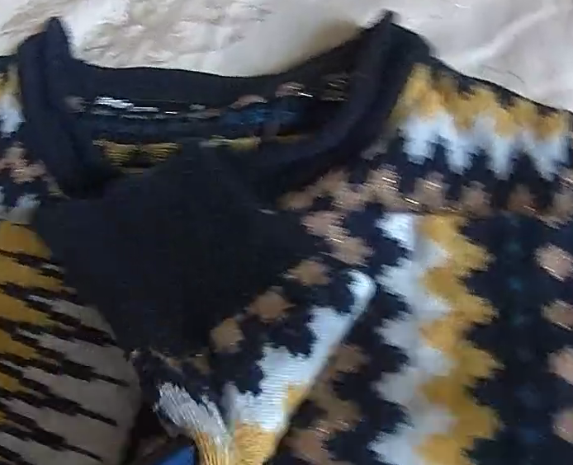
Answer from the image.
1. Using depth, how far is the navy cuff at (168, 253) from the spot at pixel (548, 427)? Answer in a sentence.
Going straight from the navy cuff at (168, 253) to the spot at pixel (548, 427) covers 123 mm.
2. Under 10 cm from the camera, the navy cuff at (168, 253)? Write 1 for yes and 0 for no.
0
